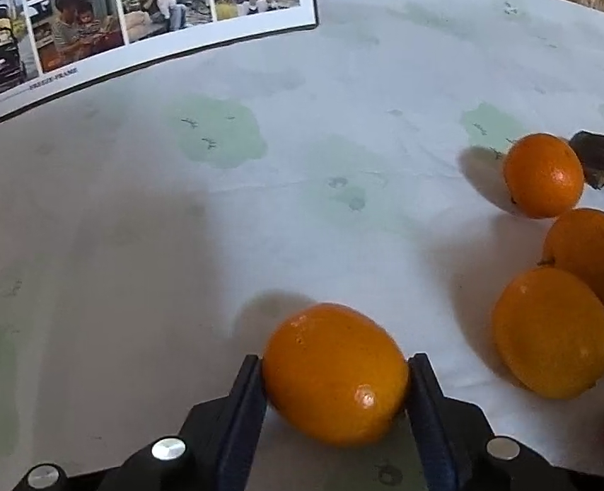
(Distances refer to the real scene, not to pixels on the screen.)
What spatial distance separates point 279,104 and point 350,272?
0.122m

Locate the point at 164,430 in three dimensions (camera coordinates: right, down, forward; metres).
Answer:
(-0.043, 0.056, 0.120)

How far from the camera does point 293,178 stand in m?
0.193

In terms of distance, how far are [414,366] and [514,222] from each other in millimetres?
101

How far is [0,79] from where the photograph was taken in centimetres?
23.1

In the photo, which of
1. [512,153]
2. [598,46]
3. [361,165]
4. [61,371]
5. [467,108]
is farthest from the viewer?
[598,46]

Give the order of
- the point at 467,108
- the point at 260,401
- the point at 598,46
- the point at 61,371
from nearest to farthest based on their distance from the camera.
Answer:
the point at 260,401
the point at 61,371
the point at 467,108
the point at 598,46

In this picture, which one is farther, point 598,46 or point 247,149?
point 598,46

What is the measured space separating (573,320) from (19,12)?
34.4 cm

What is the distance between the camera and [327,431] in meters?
0.101

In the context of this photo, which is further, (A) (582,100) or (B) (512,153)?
(A) (582,100)

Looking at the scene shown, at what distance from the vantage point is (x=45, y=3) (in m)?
0.222

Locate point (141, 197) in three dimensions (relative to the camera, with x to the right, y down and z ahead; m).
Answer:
(-0.073, -0.022, 0.187)

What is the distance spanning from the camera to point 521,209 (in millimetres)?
176

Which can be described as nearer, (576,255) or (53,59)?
(576,255)

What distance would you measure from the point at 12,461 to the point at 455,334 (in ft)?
0.524

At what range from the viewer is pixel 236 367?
13.4 centimetres

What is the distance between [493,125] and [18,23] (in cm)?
31.4

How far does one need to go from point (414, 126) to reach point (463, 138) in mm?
28

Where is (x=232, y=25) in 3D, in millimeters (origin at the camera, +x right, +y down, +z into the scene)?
(-54, -162, 289)

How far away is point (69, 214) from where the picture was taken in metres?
0.182

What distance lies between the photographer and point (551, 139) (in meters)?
0.164

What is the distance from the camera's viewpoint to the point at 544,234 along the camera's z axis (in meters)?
0.172
